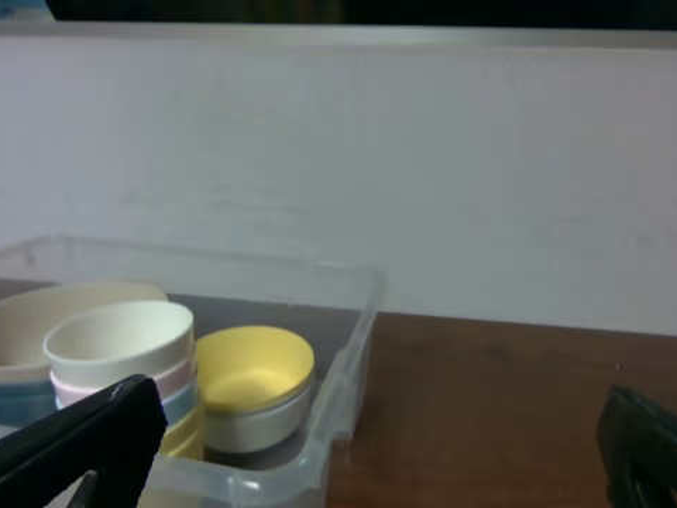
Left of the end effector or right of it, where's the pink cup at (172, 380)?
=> left
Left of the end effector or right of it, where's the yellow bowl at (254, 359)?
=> left
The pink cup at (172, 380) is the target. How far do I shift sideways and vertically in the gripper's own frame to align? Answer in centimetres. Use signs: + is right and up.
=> -10.9, -9.4
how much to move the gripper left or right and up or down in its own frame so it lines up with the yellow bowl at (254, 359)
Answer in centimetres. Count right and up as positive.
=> -11.8, -20.9
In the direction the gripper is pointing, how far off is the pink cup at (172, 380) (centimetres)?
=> 12.2
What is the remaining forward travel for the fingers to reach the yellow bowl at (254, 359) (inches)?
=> 11.4
